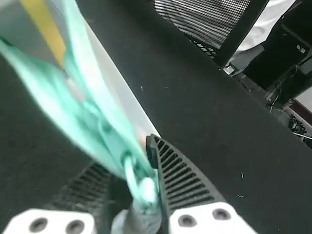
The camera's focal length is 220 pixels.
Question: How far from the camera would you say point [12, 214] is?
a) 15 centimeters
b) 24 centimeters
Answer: b

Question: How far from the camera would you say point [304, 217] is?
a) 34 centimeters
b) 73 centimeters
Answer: a

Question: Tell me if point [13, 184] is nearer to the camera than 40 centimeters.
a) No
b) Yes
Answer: b

